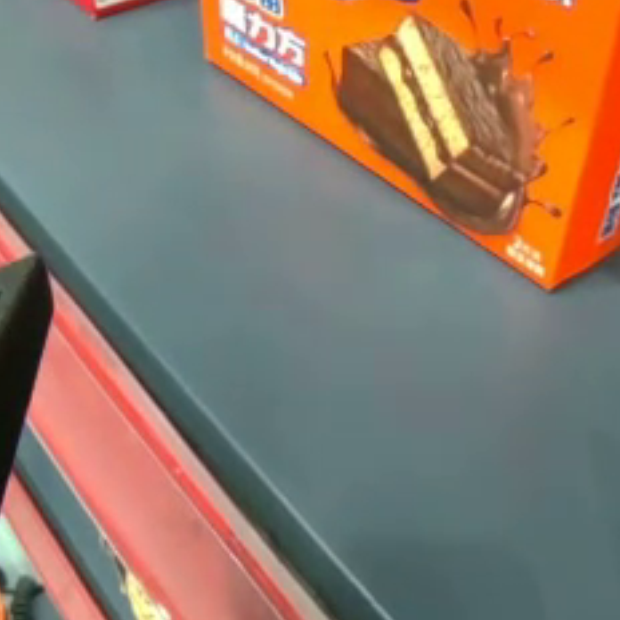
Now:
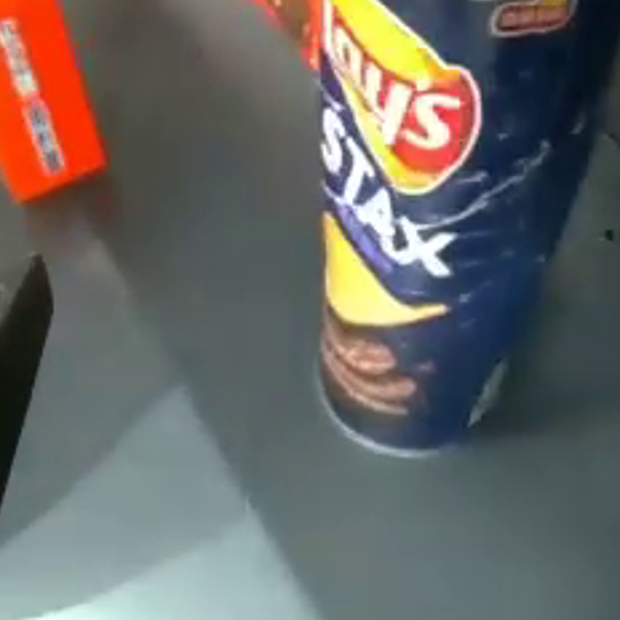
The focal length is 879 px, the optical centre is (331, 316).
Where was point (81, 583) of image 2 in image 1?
out of view
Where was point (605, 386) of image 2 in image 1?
out of view
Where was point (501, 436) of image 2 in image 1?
out of view
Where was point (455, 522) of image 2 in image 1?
out of view
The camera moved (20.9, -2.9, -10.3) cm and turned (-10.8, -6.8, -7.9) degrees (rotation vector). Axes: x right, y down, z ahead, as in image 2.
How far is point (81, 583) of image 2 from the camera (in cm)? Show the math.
Match in image 1: out of view, so can't triangulate
Depth by eye ~ 26.8 cm
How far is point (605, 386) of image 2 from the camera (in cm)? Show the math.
Match in image 1: out of view, so can't triangulate
Depth by eye ~ 30.0 cm
